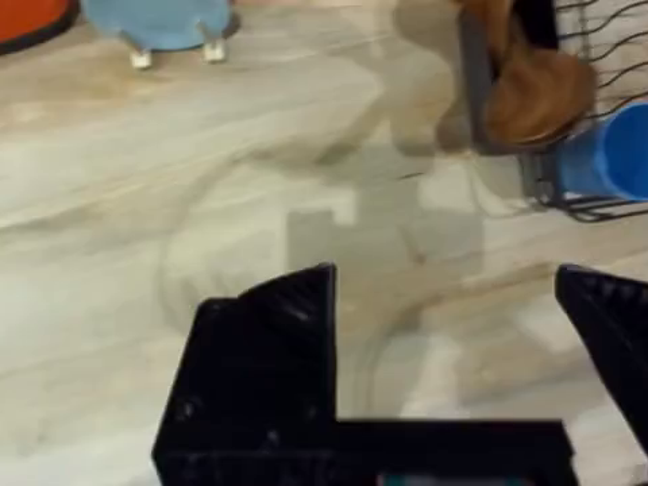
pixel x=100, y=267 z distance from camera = 0.487 meters.
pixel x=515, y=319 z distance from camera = 0.503 meters.
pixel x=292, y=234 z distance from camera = 0.492 meters.
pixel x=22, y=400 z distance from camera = 0.492 meters.
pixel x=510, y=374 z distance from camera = 0.506 meters.
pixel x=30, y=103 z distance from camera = 0.480 meters.
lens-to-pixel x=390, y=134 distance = 0.491 meters.
